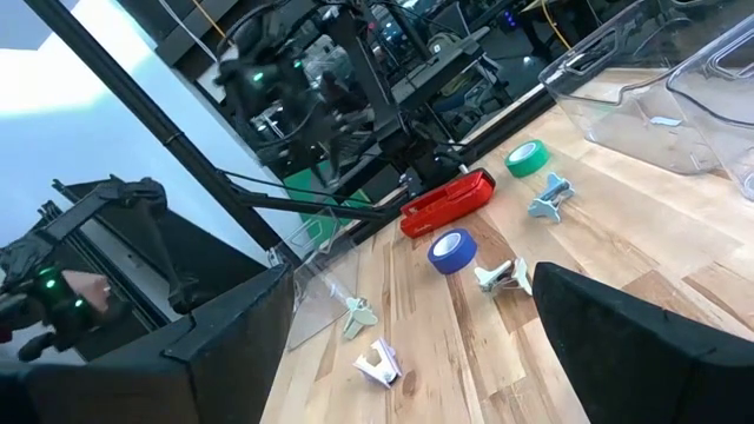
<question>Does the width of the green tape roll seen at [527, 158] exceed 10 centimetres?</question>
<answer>No.</answer>
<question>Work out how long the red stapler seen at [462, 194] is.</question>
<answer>16.9 centimetres.</answer>
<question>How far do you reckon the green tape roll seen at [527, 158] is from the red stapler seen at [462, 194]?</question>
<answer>10.6 centimetres.</answer>
